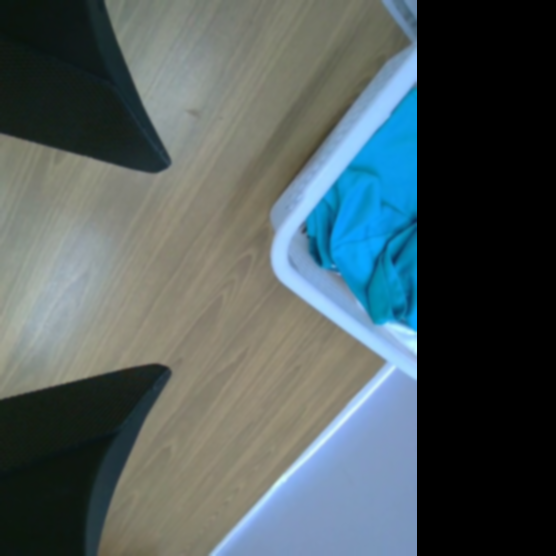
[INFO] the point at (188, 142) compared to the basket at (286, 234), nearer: basket at (286, 234)
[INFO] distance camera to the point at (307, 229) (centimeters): 36.1
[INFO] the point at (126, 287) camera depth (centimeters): 35.8
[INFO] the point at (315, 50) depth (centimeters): 30.4
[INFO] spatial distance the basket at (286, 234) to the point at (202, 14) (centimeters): 19.2
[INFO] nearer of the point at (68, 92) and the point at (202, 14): point at (68, 92)
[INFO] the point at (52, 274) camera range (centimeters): 33.2
